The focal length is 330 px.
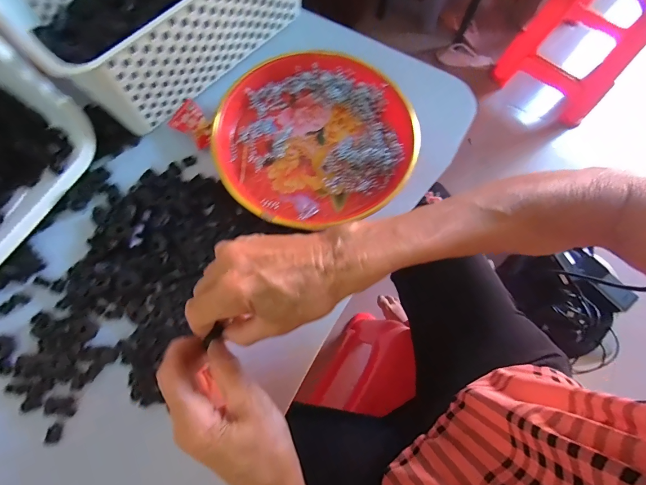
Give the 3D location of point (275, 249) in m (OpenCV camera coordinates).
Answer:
(-0.032, 0.005, 0.224)

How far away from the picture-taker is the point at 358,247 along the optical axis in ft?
0.74

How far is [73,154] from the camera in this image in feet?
1.13

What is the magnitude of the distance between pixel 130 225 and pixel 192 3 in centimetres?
21.9

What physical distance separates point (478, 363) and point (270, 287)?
38.6 cm

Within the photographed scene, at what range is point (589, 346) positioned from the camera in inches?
28.19

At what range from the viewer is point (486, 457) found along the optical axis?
0.941 feet

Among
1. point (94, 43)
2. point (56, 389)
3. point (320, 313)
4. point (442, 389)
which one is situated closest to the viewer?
point (320, 313)

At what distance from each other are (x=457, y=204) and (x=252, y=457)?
22.7 centimetres

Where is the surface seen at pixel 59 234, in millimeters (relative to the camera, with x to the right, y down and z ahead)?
(-271, -8, 337)

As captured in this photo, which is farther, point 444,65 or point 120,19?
point 444,65

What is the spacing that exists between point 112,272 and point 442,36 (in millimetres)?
1683

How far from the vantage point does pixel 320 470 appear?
1.448ft

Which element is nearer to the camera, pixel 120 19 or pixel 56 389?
pixel 56 389

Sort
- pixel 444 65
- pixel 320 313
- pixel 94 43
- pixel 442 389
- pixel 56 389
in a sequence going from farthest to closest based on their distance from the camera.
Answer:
pixel 444 65, pixel 442 389, pixel 94 43, pixel 56 389, pixel 320 313

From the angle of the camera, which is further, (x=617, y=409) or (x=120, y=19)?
(x=120, y=19)

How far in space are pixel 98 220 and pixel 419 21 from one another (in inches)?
64.44

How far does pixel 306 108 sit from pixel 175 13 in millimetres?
156

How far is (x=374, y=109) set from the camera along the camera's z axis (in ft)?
1.28

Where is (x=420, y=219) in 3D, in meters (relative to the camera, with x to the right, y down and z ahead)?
(0.072, -0.017, 0.243)

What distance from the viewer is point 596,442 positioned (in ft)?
0.69

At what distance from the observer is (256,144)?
14.67 inches

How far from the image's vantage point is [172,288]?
32.0 centimetres
